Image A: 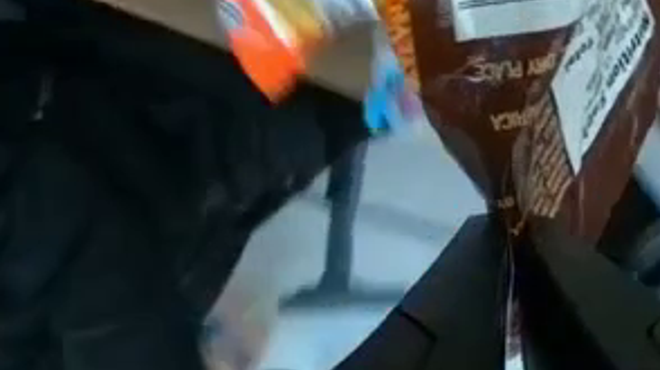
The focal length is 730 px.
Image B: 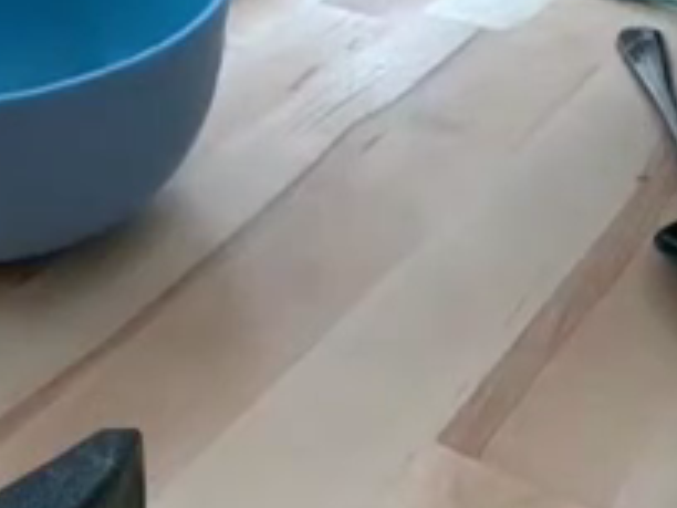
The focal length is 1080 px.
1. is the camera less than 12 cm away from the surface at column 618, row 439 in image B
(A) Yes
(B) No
(B)
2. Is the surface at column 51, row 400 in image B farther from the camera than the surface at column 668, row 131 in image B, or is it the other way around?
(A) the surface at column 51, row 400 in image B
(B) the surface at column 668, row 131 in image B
(B)
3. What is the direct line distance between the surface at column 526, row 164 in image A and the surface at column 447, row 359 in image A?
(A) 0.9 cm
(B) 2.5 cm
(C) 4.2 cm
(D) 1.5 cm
(C)
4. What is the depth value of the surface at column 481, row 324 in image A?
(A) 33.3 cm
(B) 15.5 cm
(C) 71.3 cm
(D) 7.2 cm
(D)
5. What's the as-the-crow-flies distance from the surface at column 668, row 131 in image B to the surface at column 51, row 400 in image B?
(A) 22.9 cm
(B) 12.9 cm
(A)
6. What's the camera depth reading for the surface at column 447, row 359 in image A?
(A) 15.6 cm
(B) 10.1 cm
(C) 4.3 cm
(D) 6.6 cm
(D)
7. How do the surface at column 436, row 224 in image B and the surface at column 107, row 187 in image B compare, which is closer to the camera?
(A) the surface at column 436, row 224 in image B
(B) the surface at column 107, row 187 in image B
(B)
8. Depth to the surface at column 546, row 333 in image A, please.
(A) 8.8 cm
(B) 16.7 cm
(A)
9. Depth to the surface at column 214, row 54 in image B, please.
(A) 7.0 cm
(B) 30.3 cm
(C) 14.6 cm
(B)
